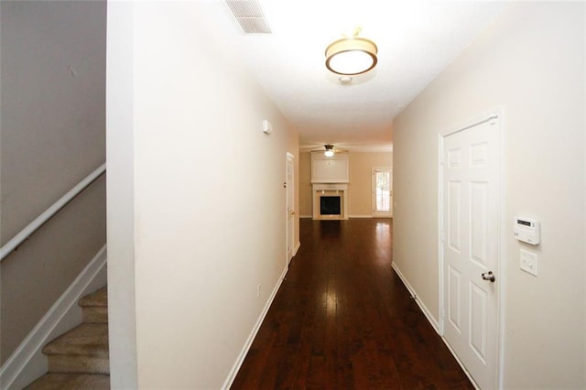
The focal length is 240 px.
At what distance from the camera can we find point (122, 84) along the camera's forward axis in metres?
0.91

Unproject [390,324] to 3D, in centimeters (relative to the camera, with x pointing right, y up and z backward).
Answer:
(108, -143, -261)

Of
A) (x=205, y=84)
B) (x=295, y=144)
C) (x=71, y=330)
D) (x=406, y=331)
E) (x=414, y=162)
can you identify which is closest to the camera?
(x=205, y=84)

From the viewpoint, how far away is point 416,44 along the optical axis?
1854 millimetres

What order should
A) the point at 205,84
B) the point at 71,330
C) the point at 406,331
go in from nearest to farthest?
1. the point at 205,84
2. the point at 71,330
3. the point at 406,331

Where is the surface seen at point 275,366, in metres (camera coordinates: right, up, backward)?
(-0.15, -1.47, -2.03)

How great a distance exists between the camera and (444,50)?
195 cm

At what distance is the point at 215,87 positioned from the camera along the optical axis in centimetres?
161

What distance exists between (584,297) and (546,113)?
865 mm

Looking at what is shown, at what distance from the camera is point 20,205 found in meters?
1.54

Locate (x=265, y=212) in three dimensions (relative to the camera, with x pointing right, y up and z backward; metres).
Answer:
(-0.34, -0.22, -2.94)

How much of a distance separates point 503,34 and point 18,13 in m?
3.15

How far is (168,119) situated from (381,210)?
986cm

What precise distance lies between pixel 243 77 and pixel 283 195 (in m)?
2.16

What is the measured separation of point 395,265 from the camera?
4.23m

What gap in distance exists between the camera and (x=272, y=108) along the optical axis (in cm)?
320

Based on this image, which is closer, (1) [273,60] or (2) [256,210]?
(1) [273,60]

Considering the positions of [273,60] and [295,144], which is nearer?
[273,60]

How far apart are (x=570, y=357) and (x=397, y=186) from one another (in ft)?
10.3

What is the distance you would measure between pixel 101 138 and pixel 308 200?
835cm

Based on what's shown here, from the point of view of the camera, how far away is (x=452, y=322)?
2.19 meters

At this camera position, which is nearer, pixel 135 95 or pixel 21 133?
pixel 135 95

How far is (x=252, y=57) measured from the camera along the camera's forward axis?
203cm
